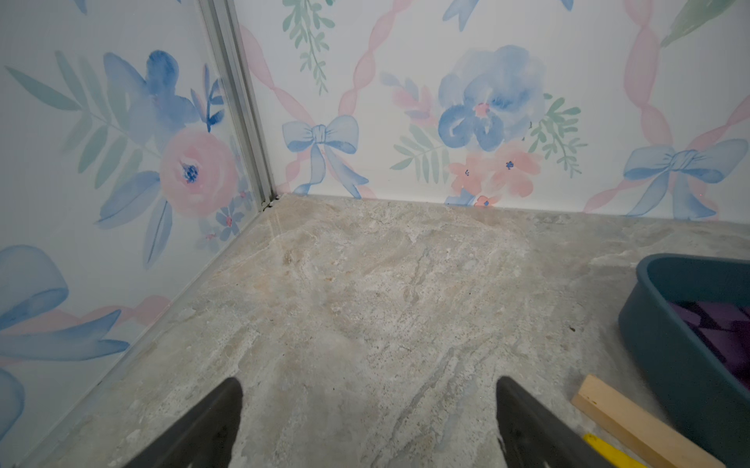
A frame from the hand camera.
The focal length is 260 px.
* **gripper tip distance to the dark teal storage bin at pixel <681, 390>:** 24.0 cm
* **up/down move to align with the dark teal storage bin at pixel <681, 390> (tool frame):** down by 8.5 cm
